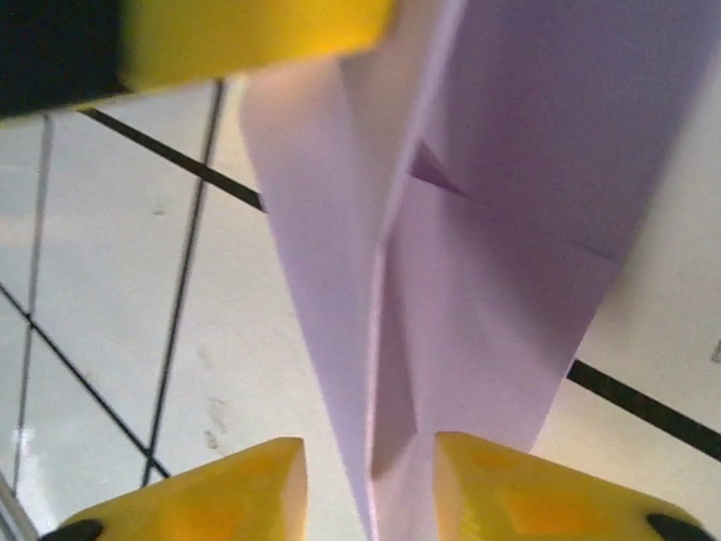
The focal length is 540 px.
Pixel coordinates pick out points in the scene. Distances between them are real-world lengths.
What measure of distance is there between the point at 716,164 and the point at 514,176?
3.0 cm

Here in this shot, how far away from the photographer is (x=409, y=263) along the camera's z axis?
0.110 meters

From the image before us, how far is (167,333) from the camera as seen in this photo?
0.167m

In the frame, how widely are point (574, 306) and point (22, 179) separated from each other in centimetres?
23.0

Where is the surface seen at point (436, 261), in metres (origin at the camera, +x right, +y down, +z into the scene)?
(0.015, -0.002, 0.106)

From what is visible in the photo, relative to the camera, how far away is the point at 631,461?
0.286 ft

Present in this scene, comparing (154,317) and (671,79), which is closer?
(671,79)

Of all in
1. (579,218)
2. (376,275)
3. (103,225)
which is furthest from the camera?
(103,225)

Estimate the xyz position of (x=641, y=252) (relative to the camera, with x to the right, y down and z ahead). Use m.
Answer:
(0.044, -0.003, 0.084)

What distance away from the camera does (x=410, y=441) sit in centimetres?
11.4

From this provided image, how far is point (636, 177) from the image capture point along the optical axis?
83mm

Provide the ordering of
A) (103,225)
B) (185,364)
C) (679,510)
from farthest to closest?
(103,225) → (185,364) → (679,510)

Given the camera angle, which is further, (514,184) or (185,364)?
(185,364)

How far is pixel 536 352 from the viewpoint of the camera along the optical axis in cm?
9.5

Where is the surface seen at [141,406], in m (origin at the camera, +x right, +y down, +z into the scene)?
(-0.074, 0.046, 0.180)

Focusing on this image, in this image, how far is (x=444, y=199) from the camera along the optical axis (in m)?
0.104

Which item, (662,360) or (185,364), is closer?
(662,360)

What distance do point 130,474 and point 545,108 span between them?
0.181m

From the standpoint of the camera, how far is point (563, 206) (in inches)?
3.55

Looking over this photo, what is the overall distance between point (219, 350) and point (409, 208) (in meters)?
0.074

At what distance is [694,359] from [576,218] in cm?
2.8

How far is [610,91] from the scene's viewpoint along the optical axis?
0.084m
